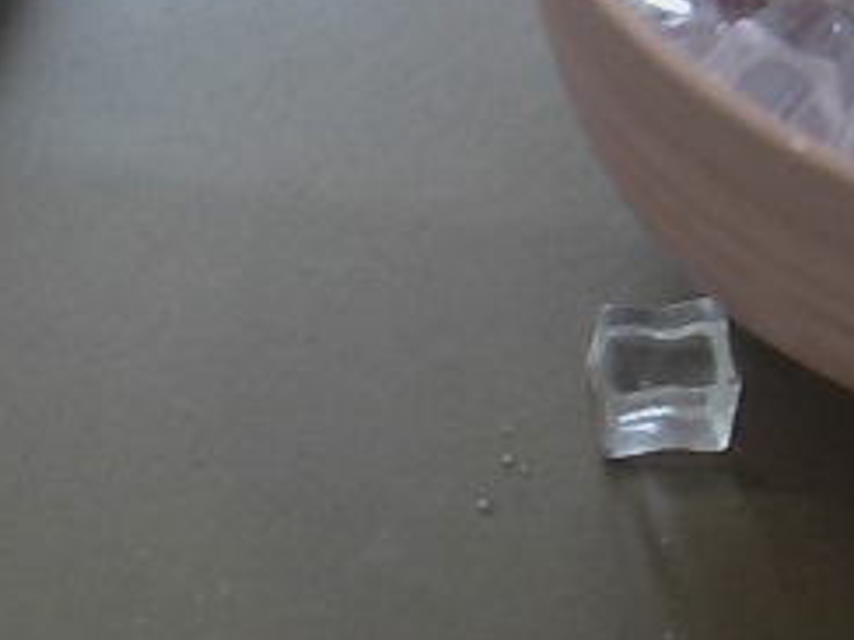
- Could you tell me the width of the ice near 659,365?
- ~1.1 inches
